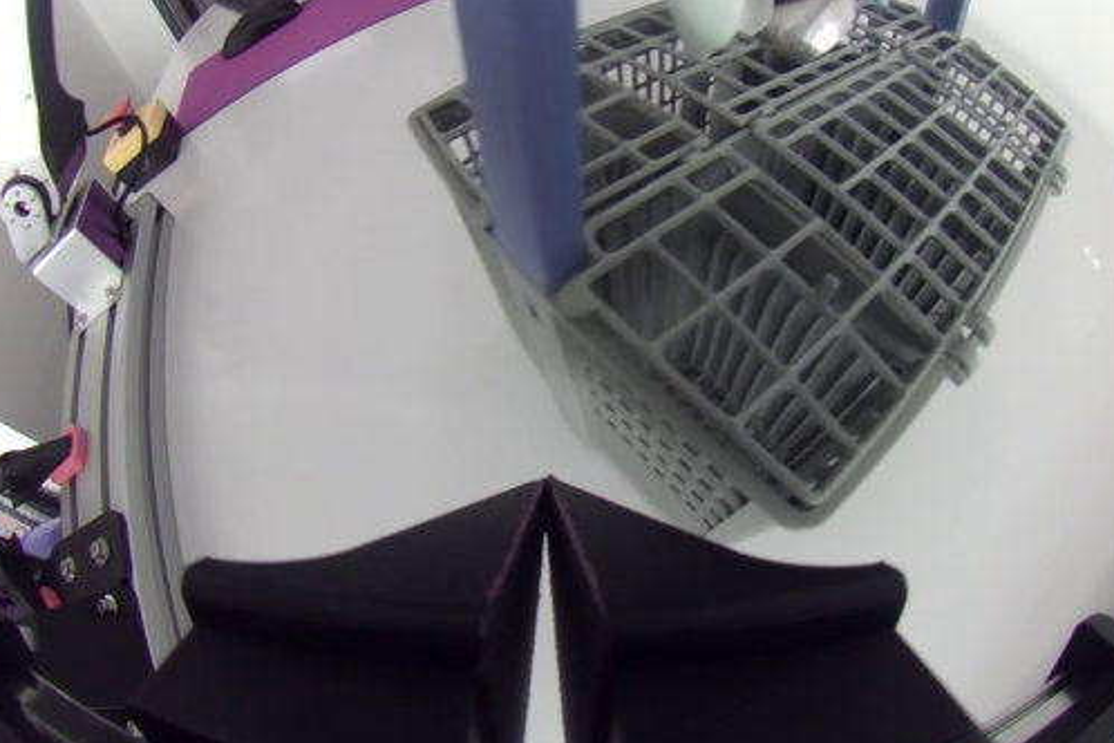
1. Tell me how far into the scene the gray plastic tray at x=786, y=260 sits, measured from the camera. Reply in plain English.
Measured from the camera, the gray plastic tray at x=786, y=260 is 98 mm away.
